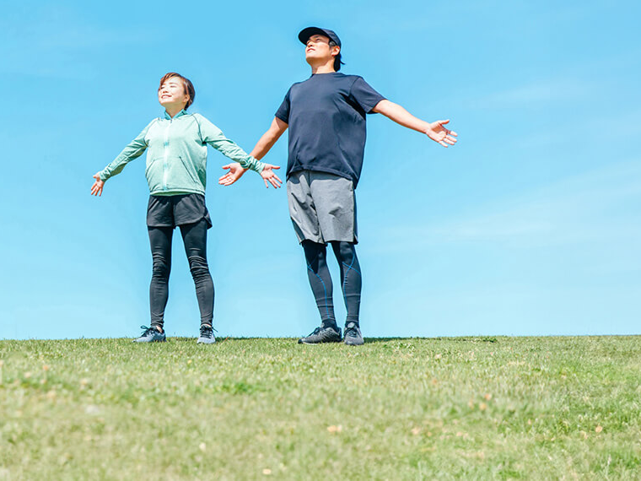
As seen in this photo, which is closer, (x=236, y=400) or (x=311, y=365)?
(x=236, y=400)

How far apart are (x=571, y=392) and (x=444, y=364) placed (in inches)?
53.1

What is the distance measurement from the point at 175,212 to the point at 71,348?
224 cm

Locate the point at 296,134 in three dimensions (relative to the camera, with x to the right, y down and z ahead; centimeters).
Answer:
(-33, -147, 923)

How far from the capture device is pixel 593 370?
23.9 feet

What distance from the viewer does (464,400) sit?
543cm

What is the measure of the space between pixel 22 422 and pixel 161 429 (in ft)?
3.17

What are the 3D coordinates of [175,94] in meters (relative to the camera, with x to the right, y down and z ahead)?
(-2.06, -2.07, 9.49)

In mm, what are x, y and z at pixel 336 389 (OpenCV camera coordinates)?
(126, 1206, 5403)

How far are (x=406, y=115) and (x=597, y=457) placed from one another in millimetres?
5294

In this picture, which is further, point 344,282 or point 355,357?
point 344,282

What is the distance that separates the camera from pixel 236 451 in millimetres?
4428

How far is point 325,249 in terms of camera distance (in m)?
9.35

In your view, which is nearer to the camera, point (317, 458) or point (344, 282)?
point (317, 458)

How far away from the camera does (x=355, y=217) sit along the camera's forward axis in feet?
29.8

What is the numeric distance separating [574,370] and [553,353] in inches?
62.9

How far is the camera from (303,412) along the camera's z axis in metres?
4.89

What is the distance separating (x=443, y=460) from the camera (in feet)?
15.7

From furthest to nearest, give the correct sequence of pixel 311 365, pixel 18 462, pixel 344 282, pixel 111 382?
pixel 344 282 → pixel 311 365 → pixel 111 382 → pixel 18 462

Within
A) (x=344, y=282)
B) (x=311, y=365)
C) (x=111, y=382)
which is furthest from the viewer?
(x=344, y=282)

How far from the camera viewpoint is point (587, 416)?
5.77m

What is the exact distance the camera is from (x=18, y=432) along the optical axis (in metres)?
4.49

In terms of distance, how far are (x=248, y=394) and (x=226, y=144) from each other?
4.95m
